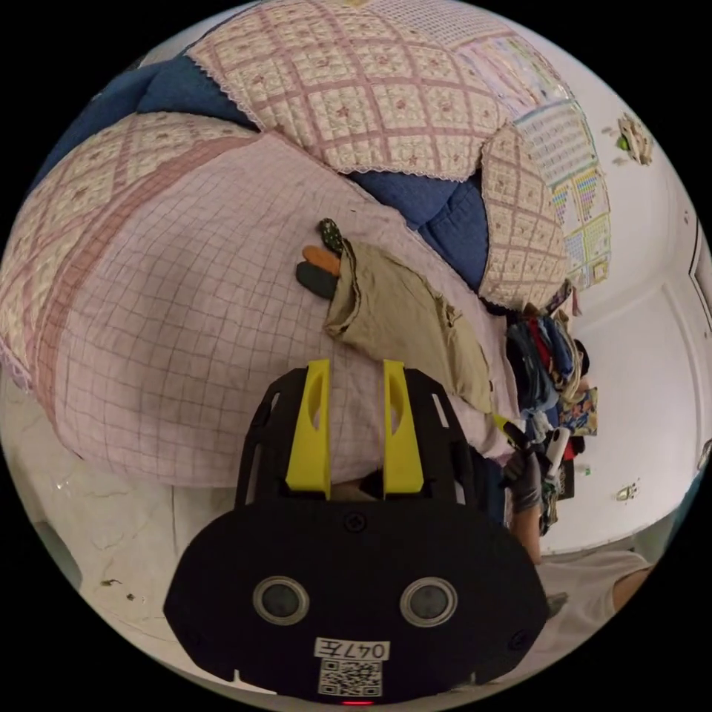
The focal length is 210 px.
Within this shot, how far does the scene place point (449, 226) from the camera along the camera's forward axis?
2.725ft

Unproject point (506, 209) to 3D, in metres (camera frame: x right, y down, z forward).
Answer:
(0.728, -0.766, 0.704)

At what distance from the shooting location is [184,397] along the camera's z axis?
20.0 cm

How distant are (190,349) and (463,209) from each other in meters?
1.14

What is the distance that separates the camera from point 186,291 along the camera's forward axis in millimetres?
219

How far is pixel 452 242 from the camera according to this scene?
889 mm

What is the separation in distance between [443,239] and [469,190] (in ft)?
0.95

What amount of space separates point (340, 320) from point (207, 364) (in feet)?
0.76

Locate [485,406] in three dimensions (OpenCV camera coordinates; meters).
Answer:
(0.492, 0.166, 0.726)

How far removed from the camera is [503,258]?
0.89 meters

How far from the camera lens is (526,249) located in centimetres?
84.8

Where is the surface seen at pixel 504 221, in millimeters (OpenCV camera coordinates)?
(727, -718, 748)

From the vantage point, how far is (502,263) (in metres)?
0.92

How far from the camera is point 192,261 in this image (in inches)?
8.99

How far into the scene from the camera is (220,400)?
9.05 inches
